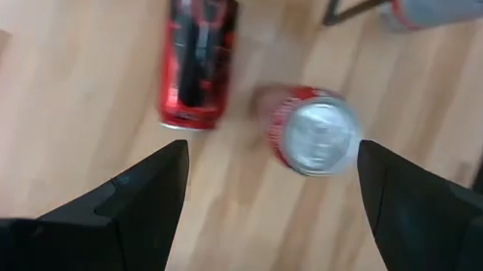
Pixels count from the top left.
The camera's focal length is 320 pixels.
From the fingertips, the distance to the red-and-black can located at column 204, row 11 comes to 0.169 meters.
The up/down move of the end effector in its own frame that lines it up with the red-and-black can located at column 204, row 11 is 0.037 meters up.
